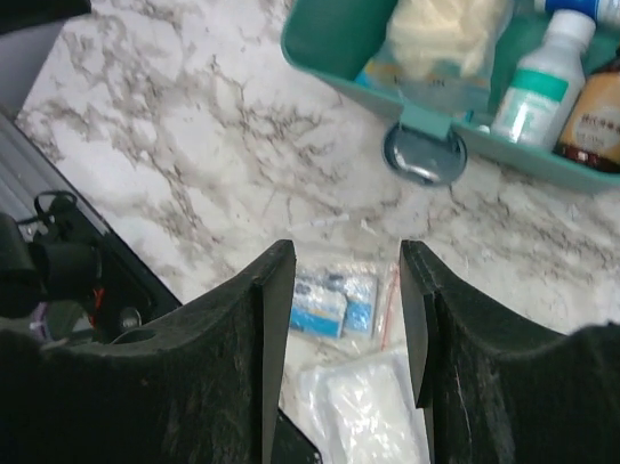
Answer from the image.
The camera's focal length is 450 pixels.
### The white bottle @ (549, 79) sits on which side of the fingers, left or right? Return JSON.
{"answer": "right"}

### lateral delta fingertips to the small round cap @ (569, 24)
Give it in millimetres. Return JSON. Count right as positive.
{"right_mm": 140}

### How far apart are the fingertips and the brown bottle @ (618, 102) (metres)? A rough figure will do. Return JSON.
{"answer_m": 0.21}

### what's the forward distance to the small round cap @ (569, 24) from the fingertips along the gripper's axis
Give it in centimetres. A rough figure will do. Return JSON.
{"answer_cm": 18}

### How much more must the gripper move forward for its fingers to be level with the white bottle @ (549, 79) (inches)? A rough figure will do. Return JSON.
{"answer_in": 6}

